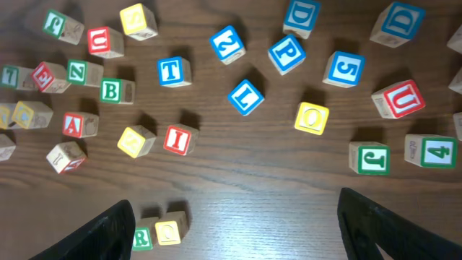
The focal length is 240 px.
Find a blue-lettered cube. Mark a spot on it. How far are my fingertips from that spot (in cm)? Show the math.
Where the fingertips would meet: pixel (228, 214), depth ≈ 9.5 cm
Blue-lettered cube: pixel (345, 64), depth ≈ 23.9 cm
Forward = object depth - fingertip depth = 23.9 - 9.5 = 14.4 cm
Right of the fingertips ≈ 12.0 cm
Down from the fingertips ≈ -10.1 cm
Straight-line distance = sqrt(forward^2 + right^2 + down^2) = sqrt(14.4^2 + 12.0^2 + (-10.1)^2) = 21.3 cm
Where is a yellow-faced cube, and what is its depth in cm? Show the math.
Location: (313, 113)
Edge pixels: (297, 115), (325, 122)
Size in the image = sqrt((325 - 297)^2 + (122 - 115)^2) = 29 px
Actual size ≈ 3.0 cm
Distance = focal length * actual size / size in the image = 240 * 3.0 / 29 = 24.8 cm
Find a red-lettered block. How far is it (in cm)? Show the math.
Location: (398, 100)
Edge pixels: (391, 85), (404, 114)
Size in the image = sqrt((404 - 391)^2 + (114 - 85)^2) = 32 px
Actual size ≈ 3.3 cm
Distance = focal length * actual size / size in the image = 240 * 3.3 / 32 = 24.8 cm
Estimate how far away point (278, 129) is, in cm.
28.7
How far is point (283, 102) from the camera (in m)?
0.283
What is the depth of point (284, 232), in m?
0.295
